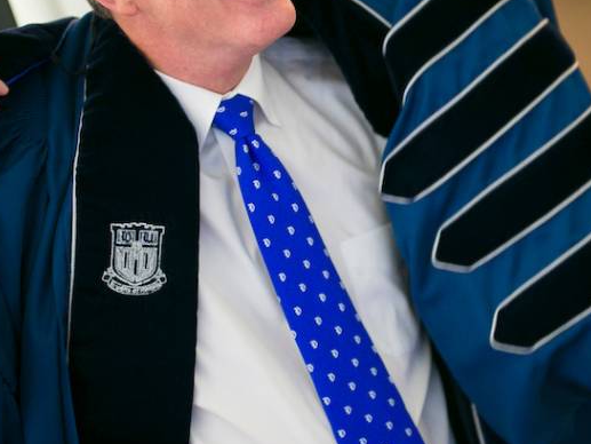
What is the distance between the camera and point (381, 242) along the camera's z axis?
1379mm

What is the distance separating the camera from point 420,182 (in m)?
1.26

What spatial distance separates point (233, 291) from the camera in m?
1.33

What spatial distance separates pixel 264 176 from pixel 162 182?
13 cm

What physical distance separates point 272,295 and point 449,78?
0.36 m

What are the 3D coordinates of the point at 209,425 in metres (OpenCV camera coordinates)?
(-0.10, 0.25, 1.30)

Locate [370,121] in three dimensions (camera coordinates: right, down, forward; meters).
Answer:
(0.10, -0.13, 1.38)

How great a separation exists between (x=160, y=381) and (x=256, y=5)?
464 millimetres

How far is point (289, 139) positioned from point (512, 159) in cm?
31

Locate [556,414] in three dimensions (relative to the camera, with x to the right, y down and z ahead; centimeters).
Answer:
(32, 23, 125)

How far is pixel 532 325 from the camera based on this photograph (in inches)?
47.5

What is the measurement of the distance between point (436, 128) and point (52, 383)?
1.80 ft

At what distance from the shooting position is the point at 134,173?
1277 millimetres

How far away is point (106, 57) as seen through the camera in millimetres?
1310

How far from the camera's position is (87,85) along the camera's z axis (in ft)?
4.26

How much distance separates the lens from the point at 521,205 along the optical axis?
4.06ft

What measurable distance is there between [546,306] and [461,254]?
120 millimetres

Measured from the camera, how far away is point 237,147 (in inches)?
52.6
